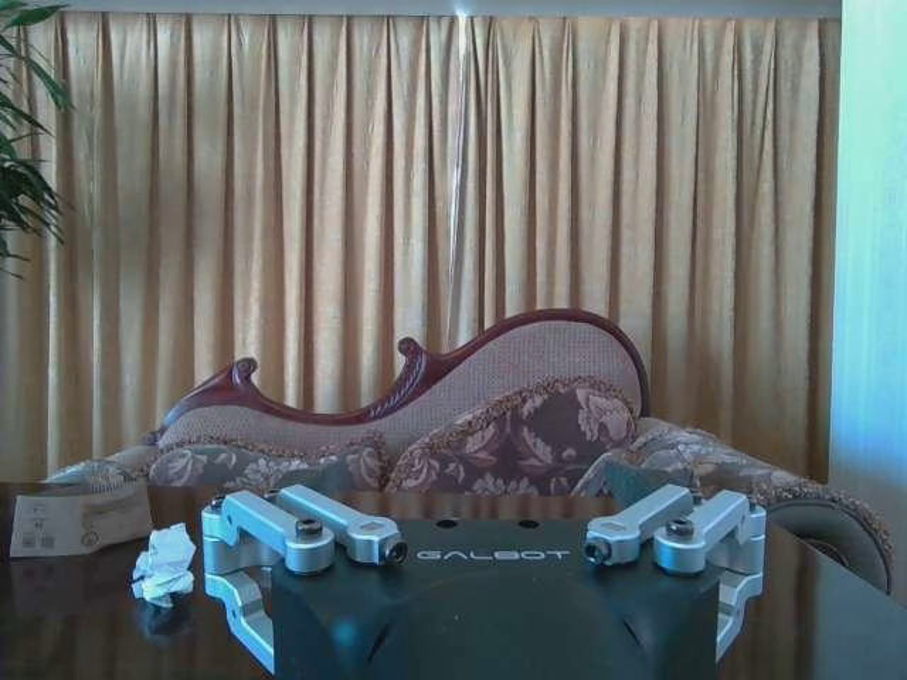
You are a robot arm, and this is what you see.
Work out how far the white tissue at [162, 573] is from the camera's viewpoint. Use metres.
Somewhere near 0.417 metres.
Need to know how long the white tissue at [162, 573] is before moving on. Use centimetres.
Maybe 6.1 centimetres.
